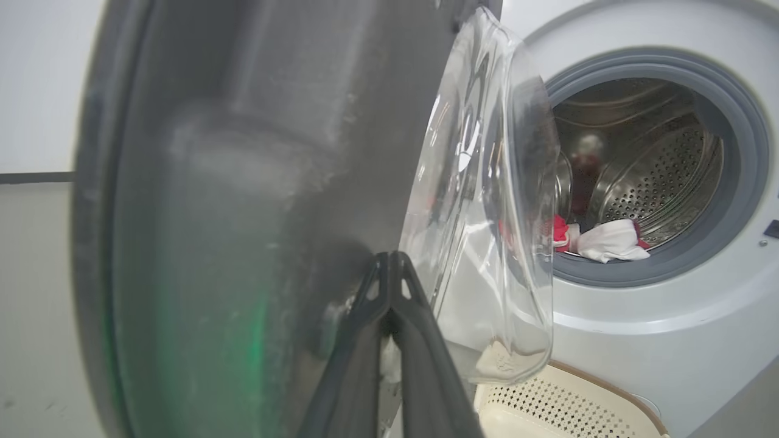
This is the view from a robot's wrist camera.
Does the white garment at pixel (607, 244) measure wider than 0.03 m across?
yep
